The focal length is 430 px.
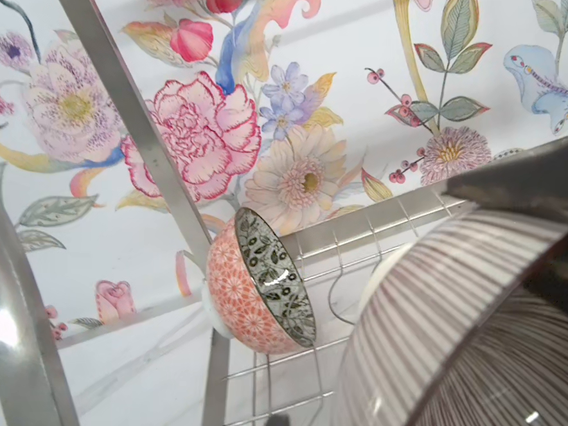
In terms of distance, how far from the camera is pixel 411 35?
448 mm

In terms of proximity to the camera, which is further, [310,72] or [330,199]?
[330,199]

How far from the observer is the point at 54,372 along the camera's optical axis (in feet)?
0.57

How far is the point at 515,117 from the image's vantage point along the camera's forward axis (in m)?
0.49

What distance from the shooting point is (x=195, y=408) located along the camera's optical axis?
0.39m

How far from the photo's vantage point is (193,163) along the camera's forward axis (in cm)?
49.8

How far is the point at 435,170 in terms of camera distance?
511mm

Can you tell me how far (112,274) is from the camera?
1.833 feet

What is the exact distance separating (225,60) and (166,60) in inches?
2.28

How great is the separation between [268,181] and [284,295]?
0.521 ft

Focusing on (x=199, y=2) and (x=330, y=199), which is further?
(x=330, y=199)

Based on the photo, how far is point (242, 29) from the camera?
17.14 inches

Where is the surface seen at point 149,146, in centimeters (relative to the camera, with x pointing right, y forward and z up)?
(-10.4, 35.8, 5.0)

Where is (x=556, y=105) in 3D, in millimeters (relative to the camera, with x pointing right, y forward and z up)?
(331, 484, 123)

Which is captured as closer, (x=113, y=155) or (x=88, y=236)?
(x=113, y=155)

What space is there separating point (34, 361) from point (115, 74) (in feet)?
0.72

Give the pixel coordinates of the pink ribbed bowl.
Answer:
(510, 423)

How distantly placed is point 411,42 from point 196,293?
0.38 meters
